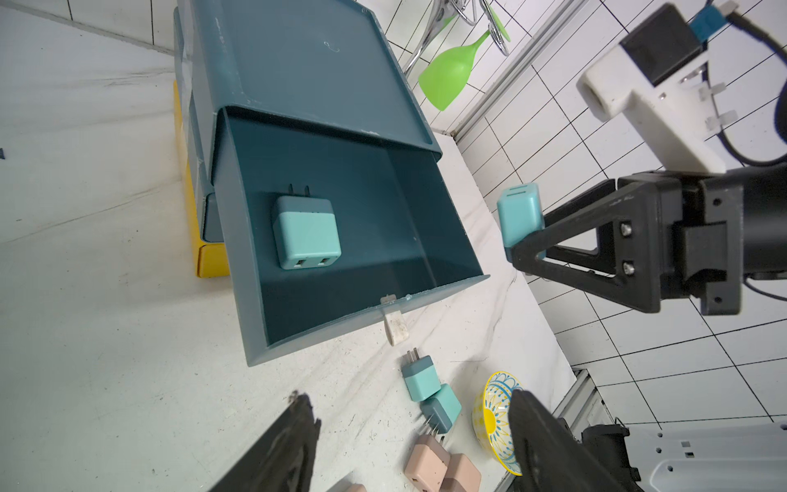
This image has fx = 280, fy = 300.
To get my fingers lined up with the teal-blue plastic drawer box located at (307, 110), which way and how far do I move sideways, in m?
left by 0.063 m

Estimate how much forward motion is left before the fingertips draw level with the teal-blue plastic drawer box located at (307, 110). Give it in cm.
13.7 cm

